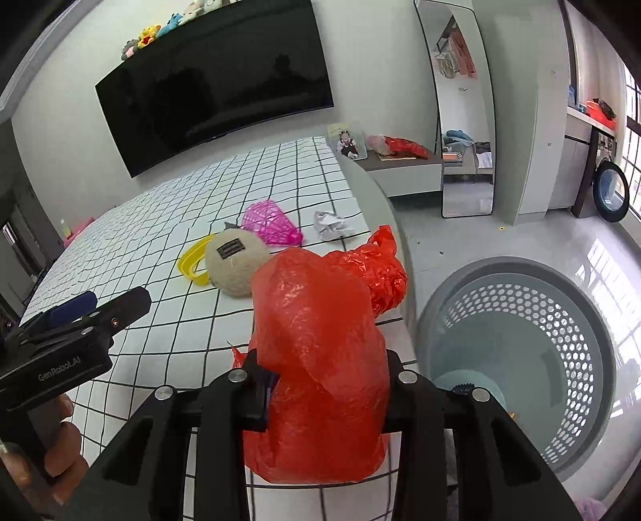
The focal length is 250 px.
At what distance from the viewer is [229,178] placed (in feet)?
1.636

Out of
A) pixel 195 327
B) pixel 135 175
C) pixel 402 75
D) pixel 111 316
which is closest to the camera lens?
pixel 111 316

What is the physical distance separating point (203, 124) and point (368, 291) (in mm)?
1506

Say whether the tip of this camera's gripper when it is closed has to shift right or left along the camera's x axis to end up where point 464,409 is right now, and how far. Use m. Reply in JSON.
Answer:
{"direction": "right", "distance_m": 0.047}

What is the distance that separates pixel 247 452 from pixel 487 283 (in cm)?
29.9

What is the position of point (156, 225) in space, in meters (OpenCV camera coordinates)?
(-0.345, -0.099, 0.424)

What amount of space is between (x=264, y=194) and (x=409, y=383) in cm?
38.4

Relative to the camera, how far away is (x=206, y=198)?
44.6 cm

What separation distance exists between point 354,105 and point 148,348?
145.5cm

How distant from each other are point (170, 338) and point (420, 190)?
1440mm

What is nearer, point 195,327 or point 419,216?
point 195,327

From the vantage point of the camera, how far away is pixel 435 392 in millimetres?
68

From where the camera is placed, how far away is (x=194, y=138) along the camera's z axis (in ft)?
3.817

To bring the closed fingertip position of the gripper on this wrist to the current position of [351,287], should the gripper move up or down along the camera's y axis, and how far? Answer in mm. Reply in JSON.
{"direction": "up", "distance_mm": 31}

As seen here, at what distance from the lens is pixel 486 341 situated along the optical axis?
0.312 metres

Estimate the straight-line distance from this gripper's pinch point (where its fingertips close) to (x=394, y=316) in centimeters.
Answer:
8.4

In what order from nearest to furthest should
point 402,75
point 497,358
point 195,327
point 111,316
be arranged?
point 111,316
point 195,327
point 497,358
point 402,75

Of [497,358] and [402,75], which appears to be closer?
[497,358]

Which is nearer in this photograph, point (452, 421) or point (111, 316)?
point (452, 421)

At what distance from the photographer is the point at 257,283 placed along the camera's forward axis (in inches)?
4.24

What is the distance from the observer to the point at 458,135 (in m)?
1.120

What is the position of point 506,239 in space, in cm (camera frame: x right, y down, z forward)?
(114.0, -20.6, 119.5)

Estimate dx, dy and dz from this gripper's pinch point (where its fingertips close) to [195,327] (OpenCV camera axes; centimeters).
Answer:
(-12.8, 1.8, 9.1)

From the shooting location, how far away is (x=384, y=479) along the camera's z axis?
0.114 m

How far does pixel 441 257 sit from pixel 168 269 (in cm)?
123.8

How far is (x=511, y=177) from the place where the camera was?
1.138 metres

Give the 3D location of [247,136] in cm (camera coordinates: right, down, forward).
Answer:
(-43.9, -80.7, 125.2)
